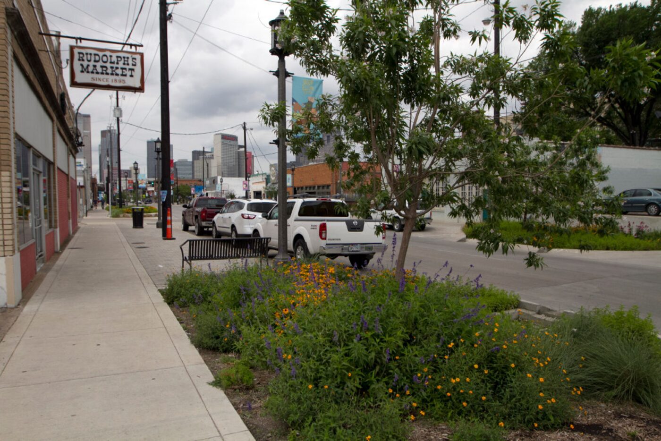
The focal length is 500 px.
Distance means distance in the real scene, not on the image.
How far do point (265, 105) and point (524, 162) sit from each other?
10.8 ft

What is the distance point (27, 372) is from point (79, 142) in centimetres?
2318

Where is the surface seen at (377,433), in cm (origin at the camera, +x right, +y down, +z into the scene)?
(32, 143, 332)

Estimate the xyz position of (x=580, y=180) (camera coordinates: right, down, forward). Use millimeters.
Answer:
(2390, -386, 4742)

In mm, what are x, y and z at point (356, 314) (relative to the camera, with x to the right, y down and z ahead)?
(230, 828, 4363)

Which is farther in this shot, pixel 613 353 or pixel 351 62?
pixel 351 62

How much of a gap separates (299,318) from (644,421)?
9.67ft

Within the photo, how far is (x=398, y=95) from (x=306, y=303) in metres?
2.46

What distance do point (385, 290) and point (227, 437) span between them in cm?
205

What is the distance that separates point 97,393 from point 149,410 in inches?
26.7

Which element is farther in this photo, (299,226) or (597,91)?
(299,226)

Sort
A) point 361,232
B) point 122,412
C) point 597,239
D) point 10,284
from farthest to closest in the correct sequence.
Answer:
point 597,239, point 361,232, point 10,284, point 122,412

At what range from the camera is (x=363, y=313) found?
437 cm

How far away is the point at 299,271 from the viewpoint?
7.24m

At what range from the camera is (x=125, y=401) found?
4.17 meters

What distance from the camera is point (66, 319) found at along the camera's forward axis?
6.87 meters

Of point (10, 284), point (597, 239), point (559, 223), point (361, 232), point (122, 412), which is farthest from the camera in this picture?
point (597, 239)

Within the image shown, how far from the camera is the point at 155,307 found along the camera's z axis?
25.2 ft

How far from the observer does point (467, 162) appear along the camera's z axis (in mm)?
5559

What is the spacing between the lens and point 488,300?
275 inches

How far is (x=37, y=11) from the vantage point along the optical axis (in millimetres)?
13078

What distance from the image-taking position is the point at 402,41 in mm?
5066
